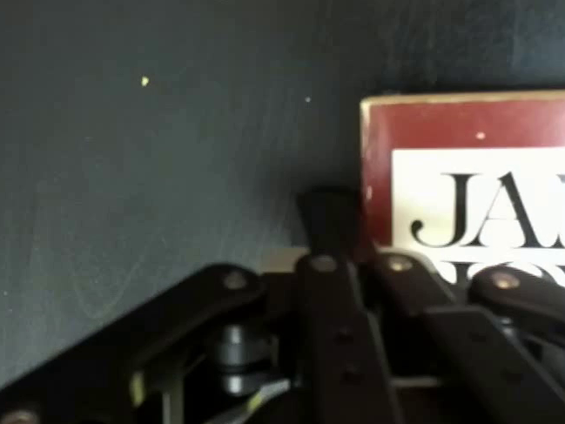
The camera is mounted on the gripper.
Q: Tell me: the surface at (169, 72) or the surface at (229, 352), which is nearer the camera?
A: surface at (229, 352)
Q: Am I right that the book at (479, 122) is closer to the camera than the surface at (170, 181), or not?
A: yep
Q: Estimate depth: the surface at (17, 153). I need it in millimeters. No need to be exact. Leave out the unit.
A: 188
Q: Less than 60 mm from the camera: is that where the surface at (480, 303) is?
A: nope
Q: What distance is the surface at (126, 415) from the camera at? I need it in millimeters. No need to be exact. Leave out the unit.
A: 91
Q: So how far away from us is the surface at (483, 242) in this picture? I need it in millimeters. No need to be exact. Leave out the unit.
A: 161
